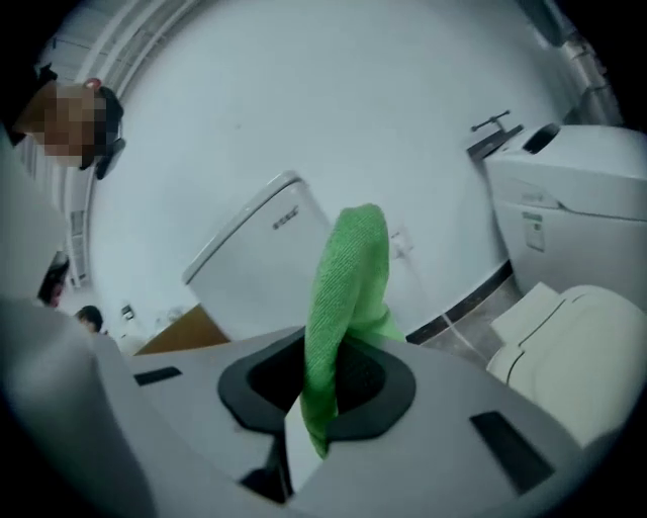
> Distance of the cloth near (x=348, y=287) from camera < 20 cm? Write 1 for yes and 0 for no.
1
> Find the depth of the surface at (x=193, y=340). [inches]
I'd estimate 12.0 in.
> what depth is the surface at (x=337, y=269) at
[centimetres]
Somewhere near 8.3 cm.
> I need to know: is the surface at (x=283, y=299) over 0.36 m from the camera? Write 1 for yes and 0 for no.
0
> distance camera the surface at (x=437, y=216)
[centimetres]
I'd estimate 39.1 cm.
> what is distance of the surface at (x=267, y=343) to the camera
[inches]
Depth: 2.9 in.
